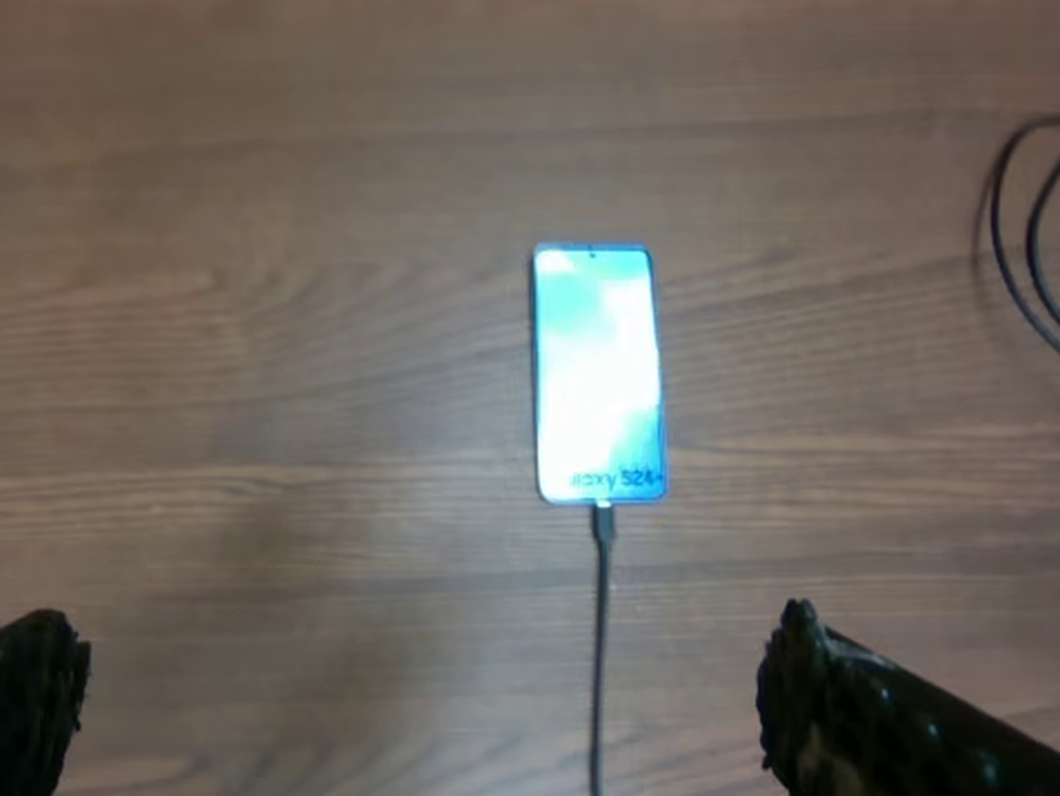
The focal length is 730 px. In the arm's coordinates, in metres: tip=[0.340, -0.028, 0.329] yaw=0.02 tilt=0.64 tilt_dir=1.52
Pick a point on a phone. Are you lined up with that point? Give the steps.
Phone: at (601, 425)
Spot straight below the gripper: (401, 560)
Offset right in the image ~ 0.120 m
Offset up in the image ~ 0.080 m
Image right, in the arm's axes = (cos(yaw), sin(yaw)) = (cos(0.02), sin(0.02)) = (1.000, 0.020)
Image up, in the arm's axes = (-sin(yaw), cos(yaw)) = (-0.020, 1.000)
Move = offset right * image right + offset up * image up = 0.120 * (1.000, 0.020) + 0.080 * (-0.020, 1.000) = (0.118, 0.082) m
Goal = tip + move = (0.340, -0.028) + (0.118, 0.082) = (0.458, 0.054) m
Length of the move = sqrt(0.118**2 + 0.082**2) = 0.144 m
Lined up (within 0.02 m)? 0.144 >= 0.02, so no
